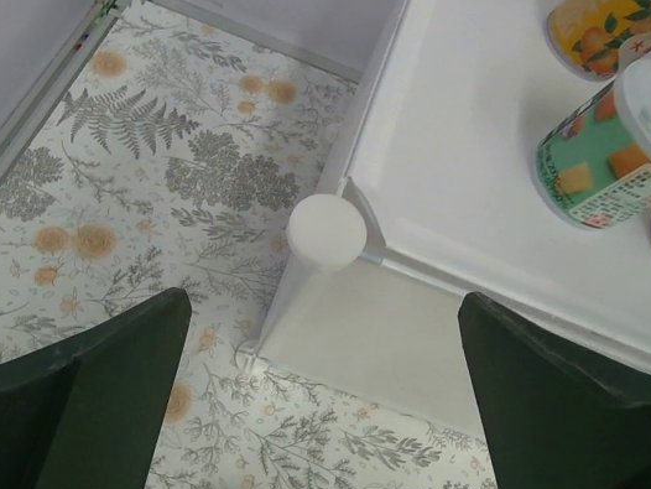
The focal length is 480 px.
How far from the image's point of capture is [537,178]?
27.3 centimetres

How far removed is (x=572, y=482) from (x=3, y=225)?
549 mm

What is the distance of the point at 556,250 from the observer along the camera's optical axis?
257 mm

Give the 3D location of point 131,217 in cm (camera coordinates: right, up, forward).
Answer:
(-20.9, 2.9, 52.1)

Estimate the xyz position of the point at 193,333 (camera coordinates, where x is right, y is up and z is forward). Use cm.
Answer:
(-13.3, -9.0, 48.9)

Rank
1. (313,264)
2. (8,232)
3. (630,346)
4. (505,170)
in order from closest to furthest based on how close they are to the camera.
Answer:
(313,264) → (630,346) → (505,170) → (8,232)

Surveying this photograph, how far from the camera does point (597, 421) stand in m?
0.074

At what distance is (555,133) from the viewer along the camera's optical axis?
0.878 ft

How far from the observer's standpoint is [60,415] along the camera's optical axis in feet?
0.267

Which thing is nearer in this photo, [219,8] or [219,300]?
[219,300]

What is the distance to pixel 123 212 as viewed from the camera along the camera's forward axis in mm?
520

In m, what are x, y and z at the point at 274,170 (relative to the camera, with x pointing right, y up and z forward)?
(-0.062, 0.090, 0.588)

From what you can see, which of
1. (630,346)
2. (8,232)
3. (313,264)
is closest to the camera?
(313,264)

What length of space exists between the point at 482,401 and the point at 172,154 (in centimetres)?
50.7

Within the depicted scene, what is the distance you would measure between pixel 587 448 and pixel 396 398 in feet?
1.290

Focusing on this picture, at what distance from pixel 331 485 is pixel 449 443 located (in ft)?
0.445

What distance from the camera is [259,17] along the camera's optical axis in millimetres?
666

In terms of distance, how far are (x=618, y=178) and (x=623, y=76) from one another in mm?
49

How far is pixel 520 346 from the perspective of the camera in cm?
10.4

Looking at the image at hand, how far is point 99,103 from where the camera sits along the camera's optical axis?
22.29 inches

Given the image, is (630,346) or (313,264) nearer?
(313,264)

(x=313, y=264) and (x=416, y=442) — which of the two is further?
(x=416, y=442)

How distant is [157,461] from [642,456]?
0.453m
